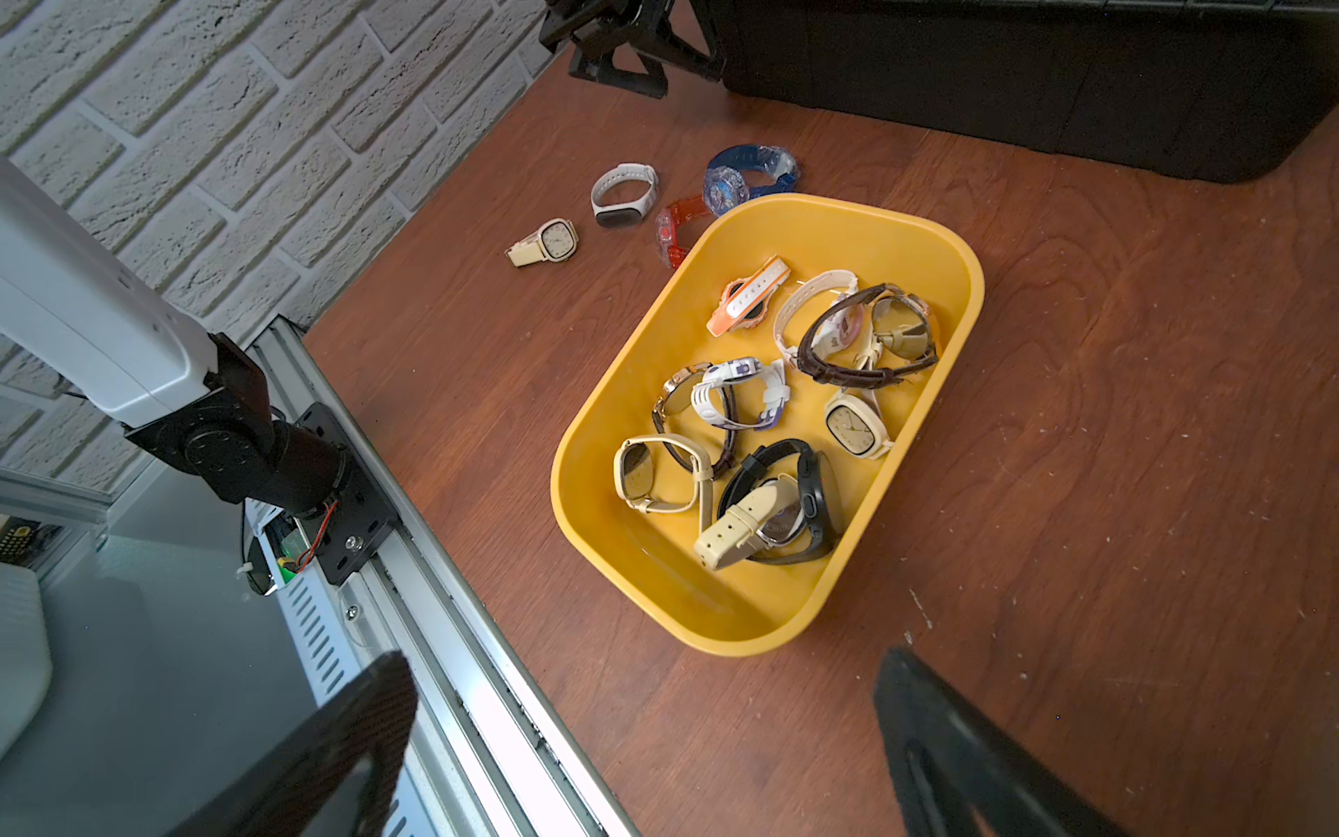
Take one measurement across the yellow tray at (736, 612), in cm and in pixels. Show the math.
Actual size ≈ 24.2 cm
Edges: (643, 609), (869, 207)
Size in the image = √((869 − 643)² + (609 − 207)²) = 461 px
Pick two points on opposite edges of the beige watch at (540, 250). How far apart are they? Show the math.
Actual size ≈ 6.6 cm
Edges: (518, 266), (574, 228)
Size in the image = √((574 − 518)² + (266 − 228)²) = 68 px
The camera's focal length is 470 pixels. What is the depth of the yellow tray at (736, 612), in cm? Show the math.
Depth = focal length × actual size / size in the image = 470 × 24.2 / 461 = 24.7 cm
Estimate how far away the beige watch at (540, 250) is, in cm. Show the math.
Depth = focal length × actual size / size in the image = 470 × 6.6 / 68 = 45.6 cm
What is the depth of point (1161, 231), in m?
0.276
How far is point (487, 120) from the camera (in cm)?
69.9
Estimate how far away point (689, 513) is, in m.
0.300
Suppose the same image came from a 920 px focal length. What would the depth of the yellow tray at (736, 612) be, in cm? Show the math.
Depth = focal length × actual size / size in the image = 920 × 24.2 / 461 = 48.3 cm
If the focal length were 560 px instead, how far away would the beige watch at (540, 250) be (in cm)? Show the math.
Depth = focal length × actual size / size in the image = 560 × 6.6 / 68 = 54.4 cm
